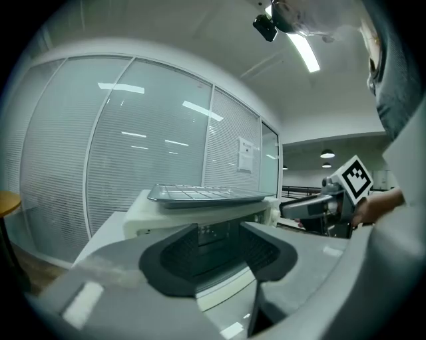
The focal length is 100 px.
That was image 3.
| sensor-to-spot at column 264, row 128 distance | 178 centimeters |
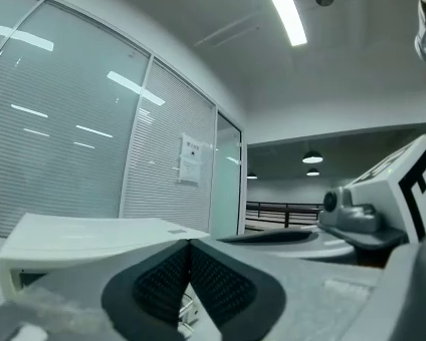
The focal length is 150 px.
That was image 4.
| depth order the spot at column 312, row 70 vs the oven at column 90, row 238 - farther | the spot at column 312, row 70 |
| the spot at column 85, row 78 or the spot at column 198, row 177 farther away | the spot at column 198, row 177 |
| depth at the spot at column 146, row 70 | 107 centimeters |
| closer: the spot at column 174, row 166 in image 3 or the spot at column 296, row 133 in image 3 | the spot at column 174, row 166 in image 3 |
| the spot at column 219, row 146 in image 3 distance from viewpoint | 115 centimeters |
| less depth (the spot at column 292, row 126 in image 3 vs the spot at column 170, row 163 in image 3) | the spot at column 170, row 163 in image 3 |
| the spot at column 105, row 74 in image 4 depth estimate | 78 centimeters |
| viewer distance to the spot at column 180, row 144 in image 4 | 139 centimeters |
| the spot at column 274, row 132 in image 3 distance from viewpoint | 201 centimeters |
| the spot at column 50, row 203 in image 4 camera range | 54 centimeters |
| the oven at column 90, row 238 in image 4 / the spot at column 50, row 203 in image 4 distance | 72 centimeters |
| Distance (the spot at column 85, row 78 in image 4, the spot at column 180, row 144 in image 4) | 95 centimeters |
